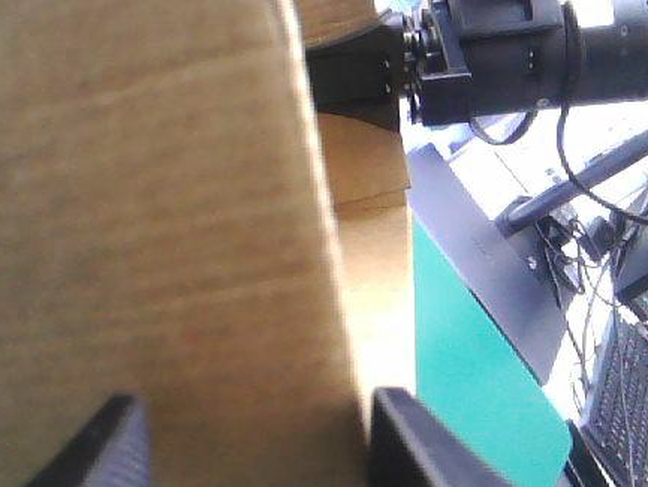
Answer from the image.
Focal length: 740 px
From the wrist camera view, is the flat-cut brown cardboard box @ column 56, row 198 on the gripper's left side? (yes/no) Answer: yes
